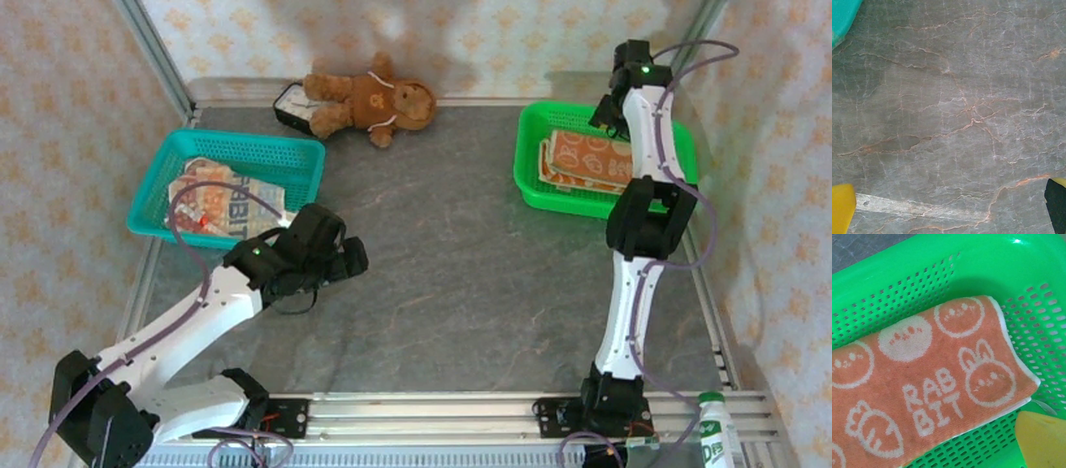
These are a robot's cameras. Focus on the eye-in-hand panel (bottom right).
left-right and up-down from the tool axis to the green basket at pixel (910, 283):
Left 0.4 inches, up 2.2 inches.
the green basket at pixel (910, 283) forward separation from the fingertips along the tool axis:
3.2 inches.
